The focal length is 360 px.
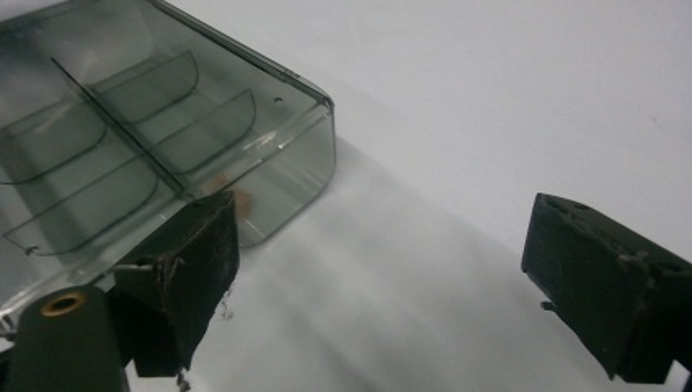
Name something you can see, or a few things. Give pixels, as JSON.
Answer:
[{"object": "box", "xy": [147, 139]}]

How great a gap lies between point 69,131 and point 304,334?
0.604 feet

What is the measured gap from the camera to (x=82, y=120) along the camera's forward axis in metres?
0.210

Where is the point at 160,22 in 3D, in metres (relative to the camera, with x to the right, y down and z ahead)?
(-0.109, -0.102, 0.207)

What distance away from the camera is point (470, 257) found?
0.496ft

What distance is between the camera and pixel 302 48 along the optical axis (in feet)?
0.843

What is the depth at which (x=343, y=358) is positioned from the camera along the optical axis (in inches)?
5.04

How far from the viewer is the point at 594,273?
0.233 feet

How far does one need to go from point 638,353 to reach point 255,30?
291 millimetres

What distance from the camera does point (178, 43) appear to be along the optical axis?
0.692 ft

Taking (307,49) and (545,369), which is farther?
(307,49)

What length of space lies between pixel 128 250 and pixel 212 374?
0.070 m

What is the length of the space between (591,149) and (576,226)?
142 millimetres

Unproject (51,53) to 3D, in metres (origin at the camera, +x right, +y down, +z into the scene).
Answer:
(-0.173, -0.084, 0.207)

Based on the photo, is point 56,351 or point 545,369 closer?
point 56,351

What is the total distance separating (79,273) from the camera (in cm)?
14.9

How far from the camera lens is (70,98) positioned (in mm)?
225

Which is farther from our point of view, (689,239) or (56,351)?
(689,239)
